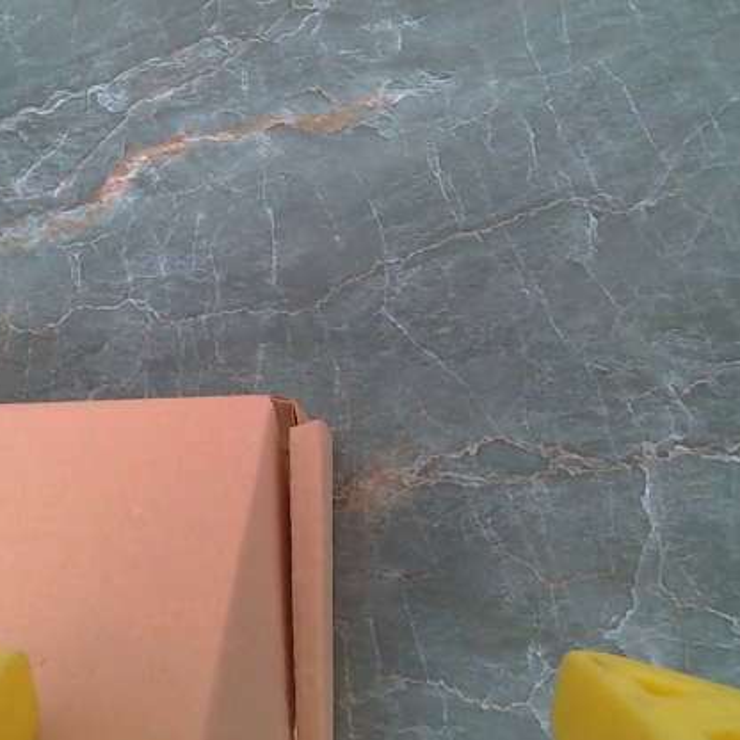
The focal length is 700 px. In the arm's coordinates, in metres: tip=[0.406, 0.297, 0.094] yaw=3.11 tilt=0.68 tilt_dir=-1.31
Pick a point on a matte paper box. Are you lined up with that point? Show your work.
Matte paper box: at (139, 543)
Spot straight below the gripper: (366, 628)
Gap right in the image ≈ -0.029 m
Gap up in the image ≈ 0.019 m
Image right, in the arm's axes = (cos(yaw), sin(yaw)) = (cos(3.11), sin(3.11)) = (-1.000, 0.032)
Image up, in the arm's axes = (-sin(yaw), cos(yaw)) = (-0.032, -1.000)
Move = gap right * image right + gap up * image up = -0.029 * (-1.000, 0.032) + 0.019 * (-0.032, -1.000) = (0.028, -0.020) m
New position = tip + move = (0.406, 0.297) + (0.028, -0.020) = (0.434, 0.277) m
Distance to move = sqrt(0.028^2 + (-0.020)^2) = 0.034 m
Lined up (within 0.02 m)? 0.034 >= 0.02, so no
